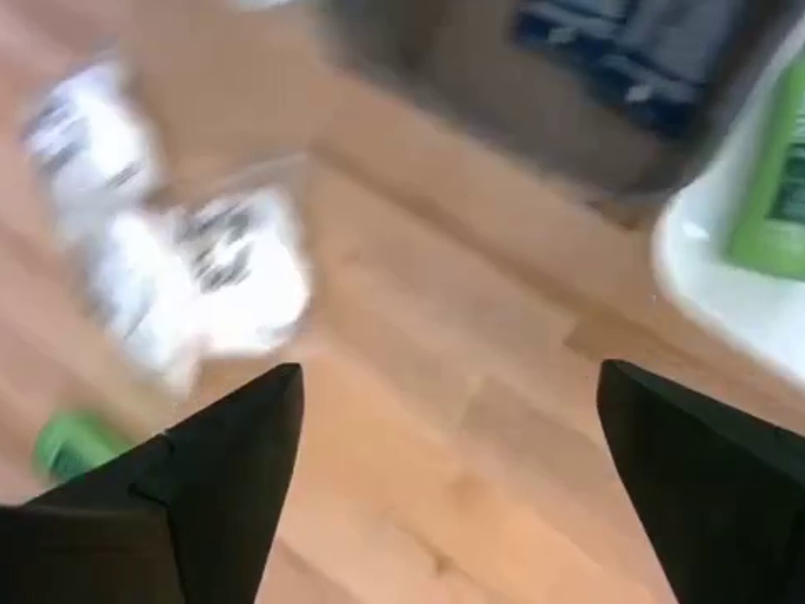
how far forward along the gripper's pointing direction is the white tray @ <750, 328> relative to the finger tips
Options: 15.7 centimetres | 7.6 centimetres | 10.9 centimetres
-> 10.9 centimetres
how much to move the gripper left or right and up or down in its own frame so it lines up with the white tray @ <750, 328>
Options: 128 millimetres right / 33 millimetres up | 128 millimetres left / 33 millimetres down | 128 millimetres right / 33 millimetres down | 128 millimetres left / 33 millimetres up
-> 128 millimetres right / 33 millimetres down
